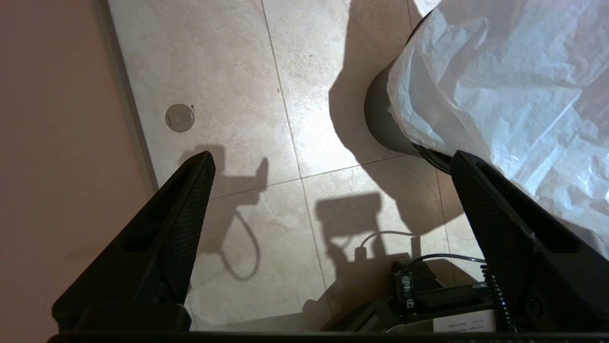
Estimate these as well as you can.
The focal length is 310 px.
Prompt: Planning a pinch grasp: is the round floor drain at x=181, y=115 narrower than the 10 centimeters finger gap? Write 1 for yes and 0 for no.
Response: 1

